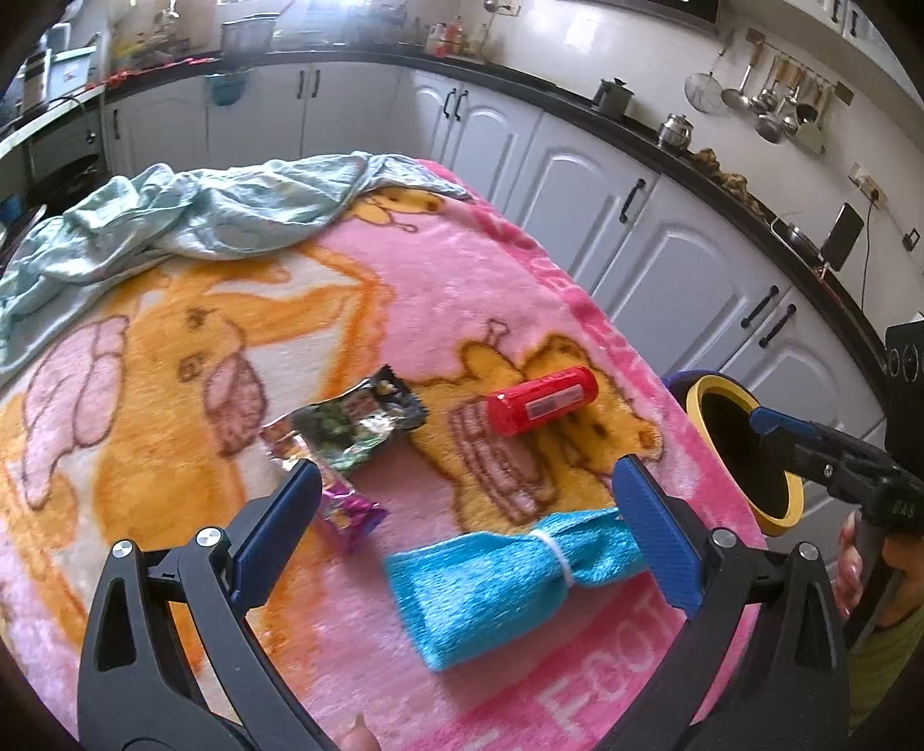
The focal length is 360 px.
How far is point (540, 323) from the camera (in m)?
0.338
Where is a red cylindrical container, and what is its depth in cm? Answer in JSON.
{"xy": [521, 408], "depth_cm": 23.3}
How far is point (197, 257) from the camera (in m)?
0.266
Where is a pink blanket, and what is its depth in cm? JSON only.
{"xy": [466, 308], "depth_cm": 32.3}
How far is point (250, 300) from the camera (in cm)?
26.1
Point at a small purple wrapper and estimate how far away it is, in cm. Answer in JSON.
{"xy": [347, 515], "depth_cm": 16.6}
